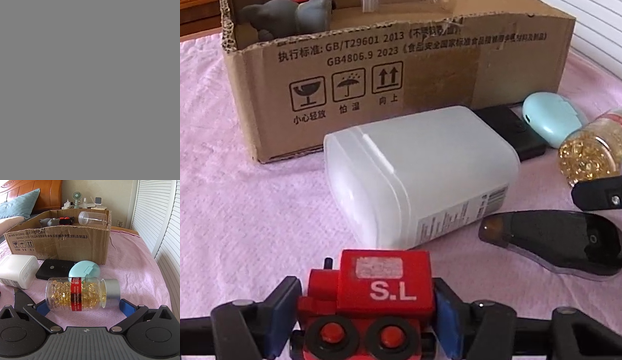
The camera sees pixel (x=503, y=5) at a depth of 12.7 inches.
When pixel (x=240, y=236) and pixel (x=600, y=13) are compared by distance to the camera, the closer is pixel (x=240, y=236).
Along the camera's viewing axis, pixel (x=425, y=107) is 9.6 inches out.
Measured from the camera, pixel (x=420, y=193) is 6.2 inches away.
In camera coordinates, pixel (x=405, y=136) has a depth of 7.0 inches.
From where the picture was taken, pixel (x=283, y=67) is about 7.1 inches away.
